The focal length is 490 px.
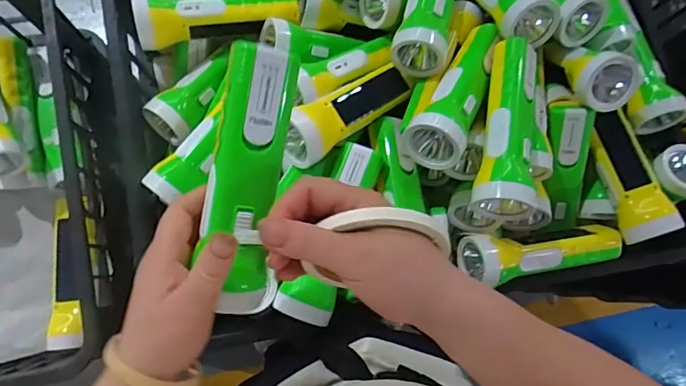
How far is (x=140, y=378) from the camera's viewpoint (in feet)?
1.002

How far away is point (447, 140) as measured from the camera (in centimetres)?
43.2

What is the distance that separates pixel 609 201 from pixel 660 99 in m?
0.123

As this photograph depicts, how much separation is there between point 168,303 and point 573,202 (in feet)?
1.440

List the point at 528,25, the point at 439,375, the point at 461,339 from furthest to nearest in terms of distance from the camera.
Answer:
1. the point at 528,25
2. the point at 439,375
3. the point at 461,339

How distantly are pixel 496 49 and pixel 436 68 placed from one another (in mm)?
60

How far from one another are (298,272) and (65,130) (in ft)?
1.075

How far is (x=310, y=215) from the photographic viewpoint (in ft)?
0.973

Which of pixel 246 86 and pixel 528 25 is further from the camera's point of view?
pixel 528 25

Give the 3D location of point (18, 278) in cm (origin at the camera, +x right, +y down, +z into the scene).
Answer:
(-39.1, 10.3, 59.5)

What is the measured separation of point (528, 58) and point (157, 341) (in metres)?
0.405

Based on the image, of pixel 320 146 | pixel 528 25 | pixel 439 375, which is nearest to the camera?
pixel 439 375

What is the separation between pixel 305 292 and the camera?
44.9 centimetres

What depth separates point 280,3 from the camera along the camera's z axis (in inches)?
21.24

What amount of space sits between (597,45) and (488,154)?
19.6cm

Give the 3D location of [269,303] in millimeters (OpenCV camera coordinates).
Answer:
(-67, 101, 455)

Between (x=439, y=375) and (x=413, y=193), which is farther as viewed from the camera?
(x=413, y=193)

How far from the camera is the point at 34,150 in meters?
0.570

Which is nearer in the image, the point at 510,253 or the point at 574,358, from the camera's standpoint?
the point at 574,358

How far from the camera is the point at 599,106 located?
1.604 ft

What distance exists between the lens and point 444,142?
0.438m

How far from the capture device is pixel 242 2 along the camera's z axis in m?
0.529

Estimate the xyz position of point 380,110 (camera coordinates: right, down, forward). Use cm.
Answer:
(3.7, -8.3, 49.4)
